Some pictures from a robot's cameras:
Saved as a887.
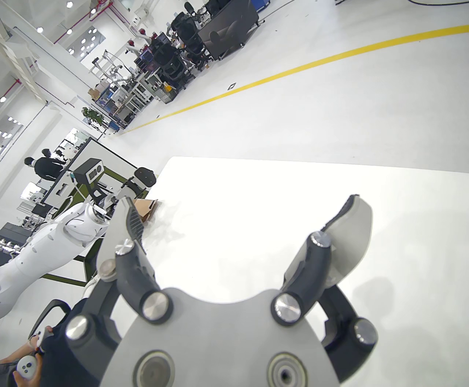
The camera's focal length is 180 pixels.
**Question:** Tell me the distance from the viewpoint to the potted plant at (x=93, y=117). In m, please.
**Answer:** 4.75 meters

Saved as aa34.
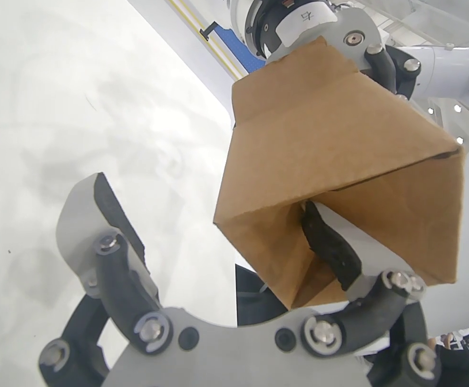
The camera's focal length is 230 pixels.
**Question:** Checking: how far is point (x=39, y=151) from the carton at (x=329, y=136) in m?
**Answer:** 0.27 meters

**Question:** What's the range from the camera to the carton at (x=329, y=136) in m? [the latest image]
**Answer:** 0.08 meters

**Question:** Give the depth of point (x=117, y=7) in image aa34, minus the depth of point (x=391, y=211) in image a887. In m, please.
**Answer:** 0.20 meters

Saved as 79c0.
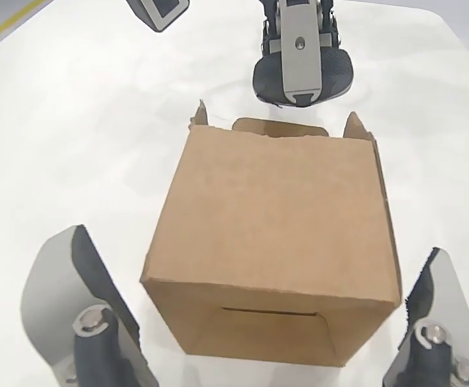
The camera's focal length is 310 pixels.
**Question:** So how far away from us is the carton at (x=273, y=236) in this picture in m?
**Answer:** 0.10 meters

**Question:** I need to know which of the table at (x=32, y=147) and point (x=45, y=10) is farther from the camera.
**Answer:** point (x=45, y=10)

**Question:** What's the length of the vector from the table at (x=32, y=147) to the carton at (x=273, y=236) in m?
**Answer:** 0.25 meters

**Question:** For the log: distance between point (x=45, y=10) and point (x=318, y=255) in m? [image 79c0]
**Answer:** 0.57 meters

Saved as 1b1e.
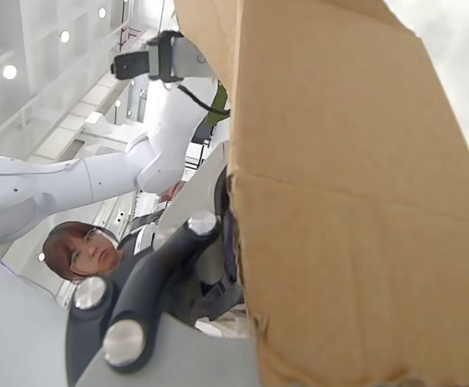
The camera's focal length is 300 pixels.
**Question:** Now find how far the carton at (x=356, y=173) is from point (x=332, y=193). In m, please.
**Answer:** 0.01 meters

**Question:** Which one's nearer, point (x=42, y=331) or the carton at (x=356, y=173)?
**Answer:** the carton at (x=356, y=173)

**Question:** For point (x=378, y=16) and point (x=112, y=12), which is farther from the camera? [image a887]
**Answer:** point (x=112, y=12)

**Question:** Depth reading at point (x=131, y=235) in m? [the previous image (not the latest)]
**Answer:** 0.21 meters

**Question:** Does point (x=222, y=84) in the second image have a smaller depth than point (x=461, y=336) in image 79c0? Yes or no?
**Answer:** no

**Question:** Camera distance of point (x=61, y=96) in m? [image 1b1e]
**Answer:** 5.27 meters

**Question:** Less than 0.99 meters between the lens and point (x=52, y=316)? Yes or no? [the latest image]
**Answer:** yes

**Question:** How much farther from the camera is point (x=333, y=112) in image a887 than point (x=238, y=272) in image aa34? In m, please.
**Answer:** 0.35 meters

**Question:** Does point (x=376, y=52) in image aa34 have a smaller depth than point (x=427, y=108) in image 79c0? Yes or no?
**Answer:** yes

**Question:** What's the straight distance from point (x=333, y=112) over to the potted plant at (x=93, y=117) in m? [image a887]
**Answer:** 5.94 meters

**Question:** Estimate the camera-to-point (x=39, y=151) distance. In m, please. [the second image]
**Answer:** 0.22 meters

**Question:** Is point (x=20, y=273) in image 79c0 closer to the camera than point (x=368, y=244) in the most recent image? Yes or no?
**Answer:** no

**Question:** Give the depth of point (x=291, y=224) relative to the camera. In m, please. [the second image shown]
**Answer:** 0.11 meters

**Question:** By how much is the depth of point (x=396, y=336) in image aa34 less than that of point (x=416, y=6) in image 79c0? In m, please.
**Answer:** 2.08 meters

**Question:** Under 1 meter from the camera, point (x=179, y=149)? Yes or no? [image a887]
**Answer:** no

